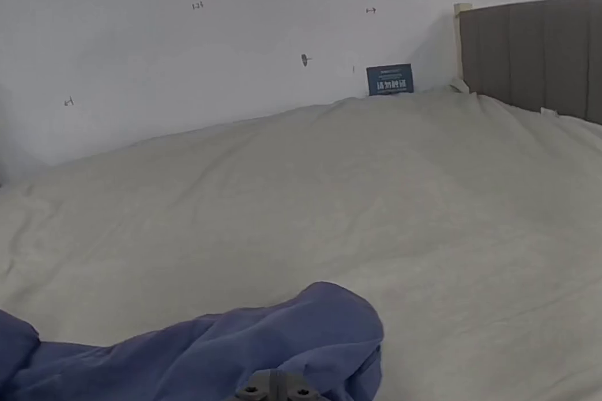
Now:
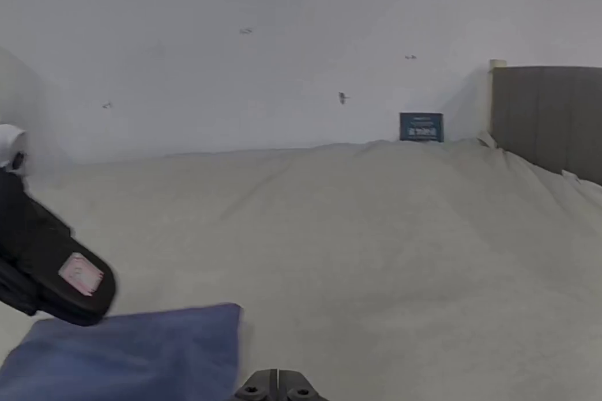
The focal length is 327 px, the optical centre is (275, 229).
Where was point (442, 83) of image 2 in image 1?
[406, 34]
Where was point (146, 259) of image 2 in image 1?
[107, 251]
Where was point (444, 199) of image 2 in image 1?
[415, 148]
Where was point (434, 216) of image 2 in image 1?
[404, 167]
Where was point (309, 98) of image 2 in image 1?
[270, 64]
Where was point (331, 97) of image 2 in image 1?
[293, 61]
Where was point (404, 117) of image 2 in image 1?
[371, 71]
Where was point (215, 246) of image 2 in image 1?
[175, 227]
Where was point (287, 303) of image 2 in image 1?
[246, 277]
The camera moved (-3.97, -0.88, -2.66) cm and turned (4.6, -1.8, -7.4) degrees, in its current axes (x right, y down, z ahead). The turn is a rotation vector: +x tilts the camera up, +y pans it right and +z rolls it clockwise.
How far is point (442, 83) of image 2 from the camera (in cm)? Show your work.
In image 1: (406, 34)
Lens distortion: too large to triangulate
Depth by eye ≈ 106.7 cm
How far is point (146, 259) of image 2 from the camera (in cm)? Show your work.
In image 1: (107, 251)
Lens distortion: too large to triangulate
Depth by eye ≈ 45.4 cm
